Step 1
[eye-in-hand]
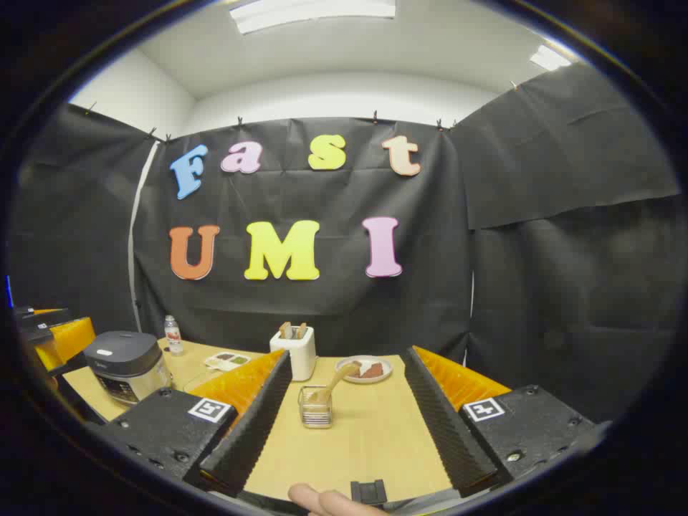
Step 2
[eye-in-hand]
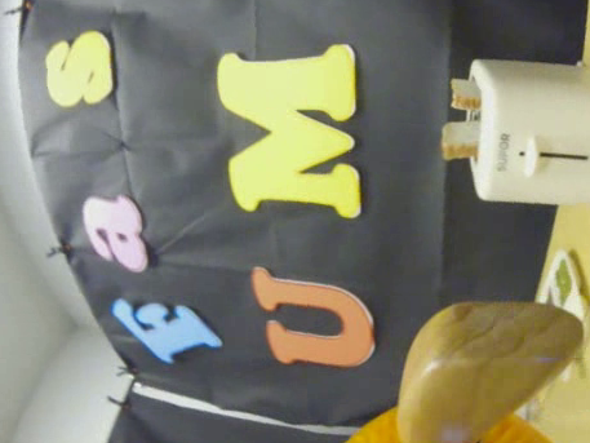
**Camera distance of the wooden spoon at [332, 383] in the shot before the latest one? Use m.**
The depth is 0.45 metres.

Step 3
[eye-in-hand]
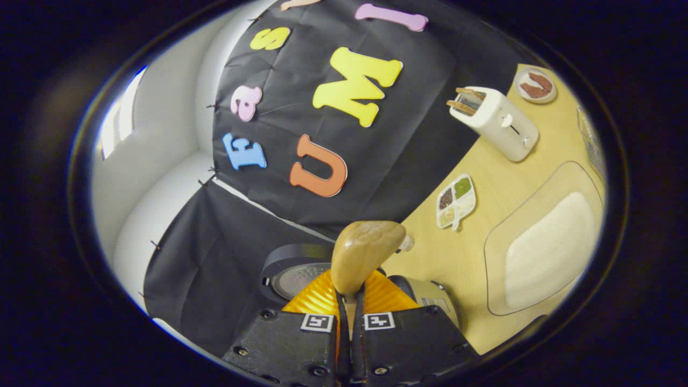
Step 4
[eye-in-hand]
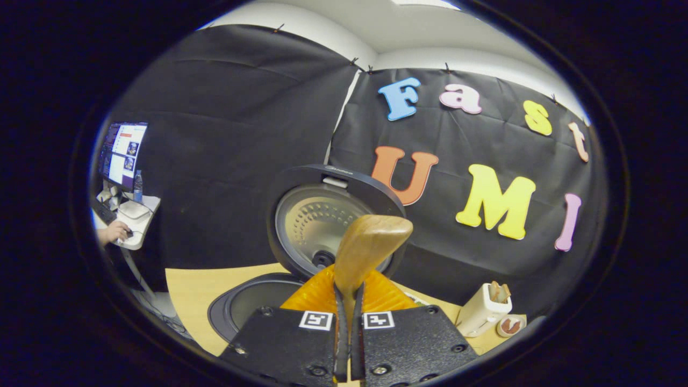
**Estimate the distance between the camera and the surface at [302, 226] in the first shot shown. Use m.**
It's 1.09 metres away.

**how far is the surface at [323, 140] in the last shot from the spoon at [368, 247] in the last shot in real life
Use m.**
It's about 1.01 metres.

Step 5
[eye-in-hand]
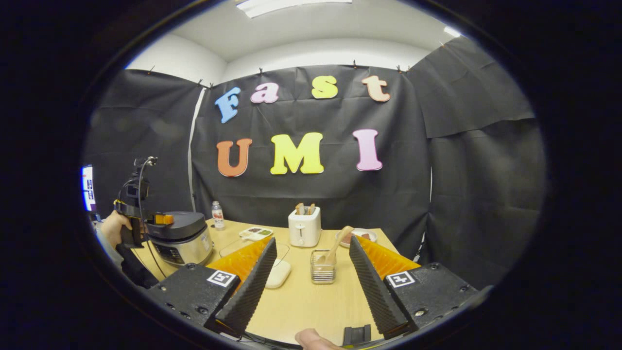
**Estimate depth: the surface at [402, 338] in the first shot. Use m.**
It's about 1.01 metres away.

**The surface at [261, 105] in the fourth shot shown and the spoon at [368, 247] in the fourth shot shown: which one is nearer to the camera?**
The spoon at [368, 247] in the fourth shot shown is closest.

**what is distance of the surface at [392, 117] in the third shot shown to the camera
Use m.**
0.58 metres or so.

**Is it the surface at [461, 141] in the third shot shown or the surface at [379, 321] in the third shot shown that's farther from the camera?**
I think the surface at [461, 141] in the third shot shown.

